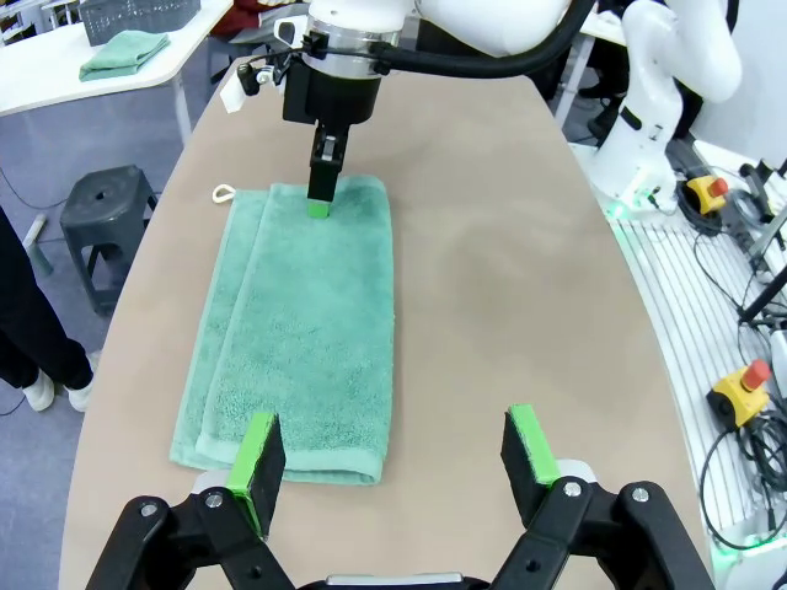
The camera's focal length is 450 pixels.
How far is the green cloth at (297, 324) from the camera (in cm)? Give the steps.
Physical size ≈ 19.0 cm
Edge pixels: (203, 314), (392, 335)
Size in pixels = √((392 − 203)² + (335 − 314)²) = 190 px
Depth = focal length × physical size / size in pixels = 450 × 19.0 / 190 = 45.0 cm
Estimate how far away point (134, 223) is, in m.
1.182
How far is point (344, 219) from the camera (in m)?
0.512
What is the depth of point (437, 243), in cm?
50.6
